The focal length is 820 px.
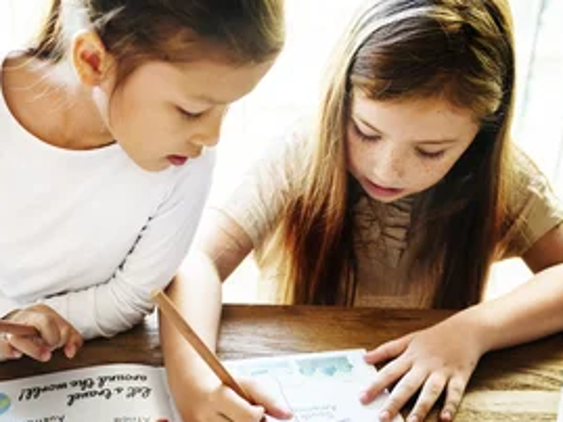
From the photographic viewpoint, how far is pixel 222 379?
31.6 inches

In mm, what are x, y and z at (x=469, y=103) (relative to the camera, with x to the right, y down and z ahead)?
(238, -137, 1106)

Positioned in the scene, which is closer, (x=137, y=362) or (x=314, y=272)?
(x=137, y=362)

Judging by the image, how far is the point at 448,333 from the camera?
0.97 metres

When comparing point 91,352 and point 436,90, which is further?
point 436,90

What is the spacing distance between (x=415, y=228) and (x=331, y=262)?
5.8 inches

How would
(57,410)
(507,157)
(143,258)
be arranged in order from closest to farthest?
(57,410), (143,258), (507,157)

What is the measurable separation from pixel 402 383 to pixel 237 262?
1.29ft

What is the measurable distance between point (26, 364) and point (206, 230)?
399 millimetres

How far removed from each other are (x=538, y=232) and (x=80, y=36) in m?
0.73

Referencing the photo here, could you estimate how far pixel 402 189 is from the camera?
1.16 meters

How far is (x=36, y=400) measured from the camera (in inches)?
31.8

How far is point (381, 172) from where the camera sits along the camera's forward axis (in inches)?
44.0

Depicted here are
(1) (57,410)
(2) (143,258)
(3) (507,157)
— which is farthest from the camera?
(3) (507,157)

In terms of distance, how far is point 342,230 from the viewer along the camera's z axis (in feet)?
4.17

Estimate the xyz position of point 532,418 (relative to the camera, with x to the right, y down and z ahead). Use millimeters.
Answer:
(258, 218, 889)

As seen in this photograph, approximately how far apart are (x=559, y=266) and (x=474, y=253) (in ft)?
0.56

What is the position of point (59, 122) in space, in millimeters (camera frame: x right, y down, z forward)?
(-283, -114, 1025)

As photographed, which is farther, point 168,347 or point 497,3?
point 497,3

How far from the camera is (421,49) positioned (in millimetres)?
1081

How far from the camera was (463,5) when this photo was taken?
3.70 feet

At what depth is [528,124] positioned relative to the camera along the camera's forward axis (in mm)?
2120

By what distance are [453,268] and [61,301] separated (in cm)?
63
